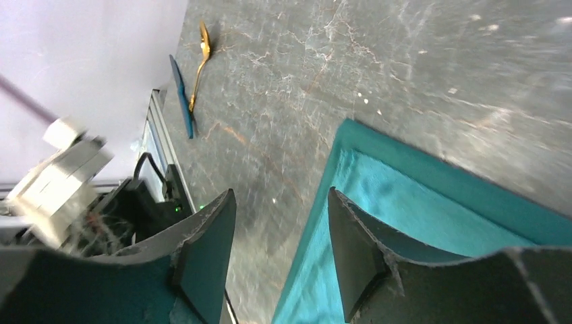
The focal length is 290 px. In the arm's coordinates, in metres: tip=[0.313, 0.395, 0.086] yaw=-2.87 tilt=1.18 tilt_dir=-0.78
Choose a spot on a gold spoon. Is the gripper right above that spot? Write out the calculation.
Gold spoon: pixel (205, 43)
Going straight down, the gripper lands at: (364, 191)
Gap right in the image ≈ -0.239 m
Gap up in the image ≈ 0.185 m
Image right, in the arm's axes = (cos(yaw), sin(yaw)) = (cos(-2.87), sin(-2.87)) = (-0.963, -0.268)
Image up, in the arm's axes = (-sin(yaw), cos(yaw)) = (0.268, -0.963)
Move = gap right × image right + gap up × image up = -0.239 × (-0.963, -0.268) + 0.185 × (0.268, -0.963) = (0.280, -0.114) m
Target = tip + move = (0.313, 0.395) + (0.280, -0.114) = (0.593, 0.281) m
Distance to move = √(0.280² + (-0.114)²) = 0.302 m
Lined up (within 0.02 m)? 0.302 ≥ 0.02, so no
